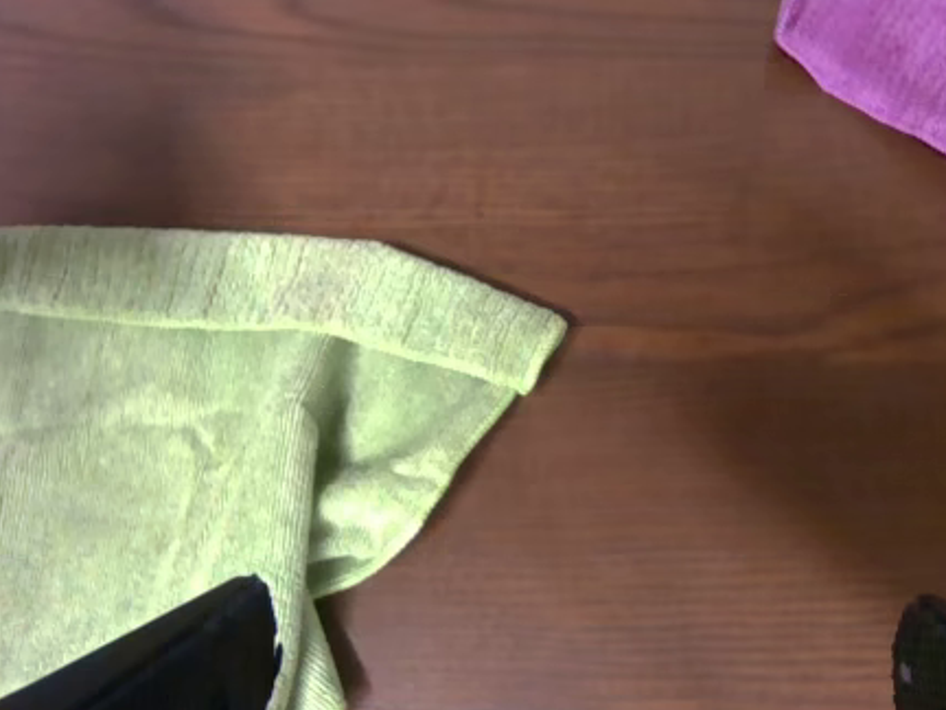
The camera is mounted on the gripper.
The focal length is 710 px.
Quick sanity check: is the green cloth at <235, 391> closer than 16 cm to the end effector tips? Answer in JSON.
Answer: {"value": false}
